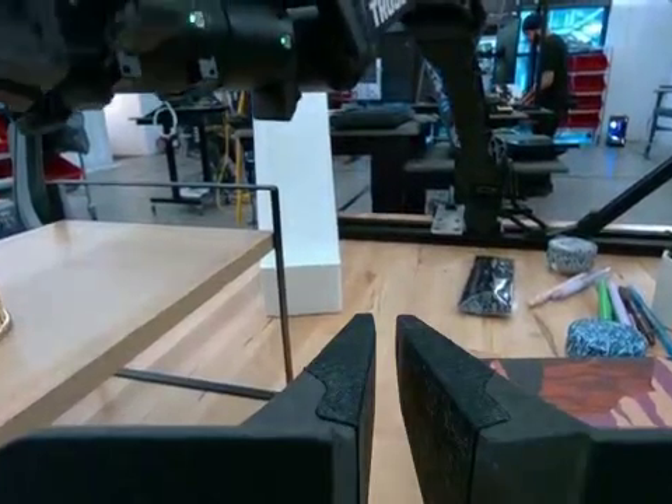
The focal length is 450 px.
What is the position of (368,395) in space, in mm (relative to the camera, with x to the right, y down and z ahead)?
(5, 23, 71)

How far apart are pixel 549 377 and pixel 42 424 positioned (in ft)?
1.00

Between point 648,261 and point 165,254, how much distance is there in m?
0.66

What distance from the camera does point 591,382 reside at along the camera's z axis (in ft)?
1.02

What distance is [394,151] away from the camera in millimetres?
1044

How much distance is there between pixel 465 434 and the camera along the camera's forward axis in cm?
6.0

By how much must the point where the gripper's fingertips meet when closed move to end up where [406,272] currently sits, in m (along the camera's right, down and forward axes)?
(0.089, 0.009, 0.539)

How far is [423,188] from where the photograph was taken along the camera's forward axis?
3.428ft

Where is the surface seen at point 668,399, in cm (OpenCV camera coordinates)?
(22.1, 9.8, 29.1)

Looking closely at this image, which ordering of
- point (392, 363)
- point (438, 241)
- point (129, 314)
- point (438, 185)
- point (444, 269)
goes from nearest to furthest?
point (129, 314) < point (392, 363) < point (444, 269) < point (438, 241) < point (438, 185)

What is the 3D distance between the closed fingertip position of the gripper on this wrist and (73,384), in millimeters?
130

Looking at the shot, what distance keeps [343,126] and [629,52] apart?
168.39 inches

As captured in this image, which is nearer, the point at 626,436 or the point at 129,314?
the point at 626,436

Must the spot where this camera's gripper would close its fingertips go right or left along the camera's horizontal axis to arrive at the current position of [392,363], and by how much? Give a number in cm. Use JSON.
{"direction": "right", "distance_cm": 4.1}

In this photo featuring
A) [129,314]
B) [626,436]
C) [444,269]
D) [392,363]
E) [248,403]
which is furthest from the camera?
[444,269]

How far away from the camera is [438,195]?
102.3cm

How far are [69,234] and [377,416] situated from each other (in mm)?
276

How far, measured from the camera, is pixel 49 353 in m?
0.19

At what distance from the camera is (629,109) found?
4261mm

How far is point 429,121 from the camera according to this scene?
1174 mm

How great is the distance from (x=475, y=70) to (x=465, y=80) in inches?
0.65

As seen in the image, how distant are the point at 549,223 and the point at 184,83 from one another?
2.208 ft

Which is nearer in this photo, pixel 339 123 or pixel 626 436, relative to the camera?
pixel 626 436

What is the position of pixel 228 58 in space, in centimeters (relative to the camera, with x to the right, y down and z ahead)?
(-5.9, -10.7, 25.2)

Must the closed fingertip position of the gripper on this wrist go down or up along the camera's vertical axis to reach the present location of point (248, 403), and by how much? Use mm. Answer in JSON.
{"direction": "down", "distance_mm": 106}

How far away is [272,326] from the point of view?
50.9cm

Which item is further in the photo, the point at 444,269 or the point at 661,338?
the point at 444,269
